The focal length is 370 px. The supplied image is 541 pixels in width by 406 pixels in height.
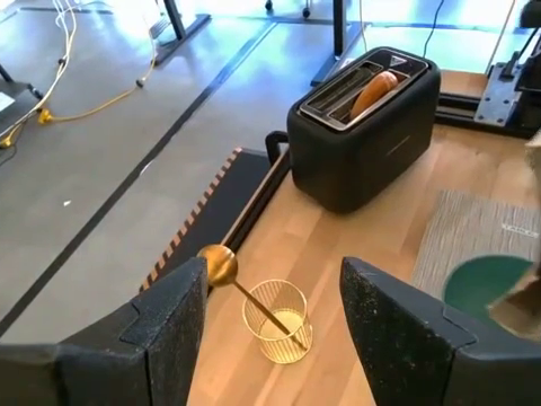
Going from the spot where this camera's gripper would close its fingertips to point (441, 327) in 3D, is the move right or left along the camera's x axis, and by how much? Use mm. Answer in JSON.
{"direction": "right", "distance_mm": 30}

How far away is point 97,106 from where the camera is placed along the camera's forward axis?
2661 mm

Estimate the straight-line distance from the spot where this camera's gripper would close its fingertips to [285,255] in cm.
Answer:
51.6

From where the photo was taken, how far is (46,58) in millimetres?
3304

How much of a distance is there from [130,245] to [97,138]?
1030 mm

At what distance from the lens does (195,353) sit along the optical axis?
0.289 feet

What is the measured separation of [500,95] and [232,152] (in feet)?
4.987

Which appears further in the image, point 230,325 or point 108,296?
point 108,296

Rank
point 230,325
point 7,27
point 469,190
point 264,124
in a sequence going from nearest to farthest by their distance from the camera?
point 230,325
point 469,190
point 264,124
point 7,27

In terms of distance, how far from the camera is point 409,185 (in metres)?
0.673

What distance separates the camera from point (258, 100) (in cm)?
239.2

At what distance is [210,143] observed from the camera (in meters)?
2.194

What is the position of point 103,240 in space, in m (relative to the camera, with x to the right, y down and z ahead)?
(-0.876, 0.197, 1.832)

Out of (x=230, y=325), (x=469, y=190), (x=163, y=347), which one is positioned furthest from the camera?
(x=469, y=190)

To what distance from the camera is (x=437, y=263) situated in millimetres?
569

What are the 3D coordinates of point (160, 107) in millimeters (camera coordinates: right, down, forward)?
(-779, -674, 2522)

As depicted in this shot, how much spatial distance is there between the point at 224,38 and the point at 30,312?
8.023 feet

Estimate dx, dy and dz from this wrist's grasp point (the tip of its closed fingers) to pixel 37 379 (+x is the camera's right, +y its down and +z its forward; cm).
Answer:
(-2.3, -0.3, -7.6)

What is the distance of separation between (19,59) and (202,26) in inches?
73.48

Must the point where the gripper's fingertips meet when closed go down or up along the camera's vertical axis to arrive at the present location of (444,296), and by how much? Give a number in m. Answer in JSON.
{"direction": "down", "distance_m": 0.098}

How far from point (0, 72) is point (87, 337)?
12.248 feet

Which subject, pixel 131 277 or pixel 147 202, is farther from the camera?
pixel 147 202

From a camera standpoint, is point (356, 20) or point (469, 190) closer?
point (469, 190)

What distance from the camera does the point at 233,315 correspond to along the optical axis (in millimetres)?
566

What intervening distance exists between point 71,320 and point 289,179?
1.388 m

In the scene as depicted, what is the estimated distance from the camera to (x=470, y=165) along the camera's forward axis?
678 mm

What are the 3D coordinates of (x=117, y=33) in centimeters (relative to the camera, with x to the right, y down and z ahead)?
(-147.4, -163.8, 339.3)
